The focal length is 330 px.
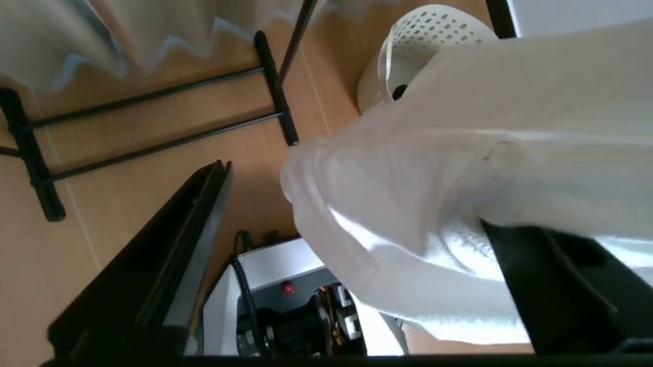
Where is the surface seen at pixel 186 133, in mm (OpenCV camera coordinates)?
(-445, -160, 1075)

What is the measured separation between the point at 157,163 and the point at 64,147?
261 mm

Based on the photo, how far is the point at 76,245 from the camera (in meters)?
0.98

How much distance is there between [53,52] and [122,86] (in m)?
0.18

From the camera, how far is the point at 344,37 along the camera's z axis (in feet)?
4.01

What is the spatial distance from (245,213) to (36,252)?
60.5cm

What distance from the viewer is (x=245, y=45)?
3.721 ft

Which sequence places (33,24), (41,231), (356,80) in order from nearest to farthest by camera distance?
(33,24)
(41,231)
(356,80)

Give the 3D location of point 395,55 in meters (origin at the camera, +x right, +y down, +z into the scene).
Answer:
(0.263, -0.468, 1.225)

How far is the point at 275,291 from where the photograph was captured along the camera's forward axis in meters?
0.88

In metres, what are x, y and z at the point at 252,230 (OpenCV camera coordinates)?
(-0.239, 0.162, 1.114)

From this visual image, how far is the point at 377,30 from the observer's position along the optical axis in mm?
1254

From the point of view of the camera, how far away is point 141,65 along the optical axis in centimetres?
100.2

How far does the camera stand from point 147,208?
3.406ft

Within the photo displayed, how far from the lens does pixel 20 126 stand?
93.8 centimetres

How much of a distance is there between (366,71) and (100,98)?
841 millimetres

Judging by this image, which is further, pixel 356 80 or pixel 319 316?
pixel 356 80

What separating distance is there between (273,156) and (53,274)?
0.74 m

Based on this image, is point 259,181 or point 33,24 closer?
point 33,24

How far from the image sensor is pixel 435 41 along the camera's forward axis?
44.05 inches

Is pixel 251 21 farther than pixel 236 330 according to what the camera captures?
Yes

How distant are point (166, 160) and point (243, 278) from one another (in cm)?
48.6

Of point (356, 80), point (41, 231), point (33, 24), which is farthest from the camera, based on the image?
point (356, 80)
